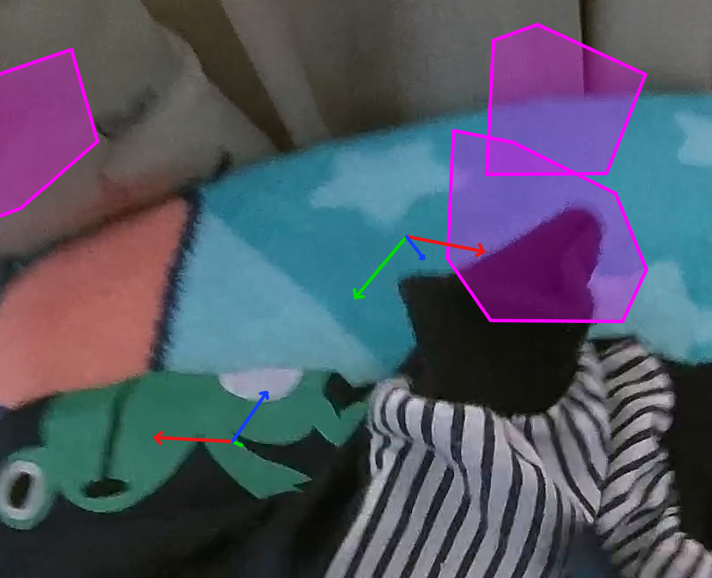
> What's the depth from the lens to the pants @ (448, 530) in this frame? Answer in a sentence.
It's 9.9 cm away.
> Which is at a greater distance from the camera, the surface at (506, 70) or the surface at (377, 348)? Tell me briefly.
the surface at (506, 70)
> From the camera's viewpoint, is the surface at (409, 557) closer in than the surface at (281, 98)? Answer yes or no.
Yes
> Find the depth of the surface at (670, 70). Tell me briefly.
Approximately 20.8 cm.
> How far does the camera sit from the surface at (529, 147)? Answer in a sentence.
It's 17.7 cm away.
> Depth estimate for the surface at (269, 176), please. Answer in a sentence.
The surface at (269, 176) sits about 19.9 cm away.
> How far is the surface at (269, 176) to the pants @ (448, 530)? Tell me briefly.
14.4 cm or so.
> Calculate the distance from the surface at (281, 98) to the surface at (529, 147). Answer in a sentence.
They're about 10.0 cm apart.
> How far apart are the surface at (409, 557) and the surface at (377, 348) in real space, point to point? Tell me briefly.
6.3 cm
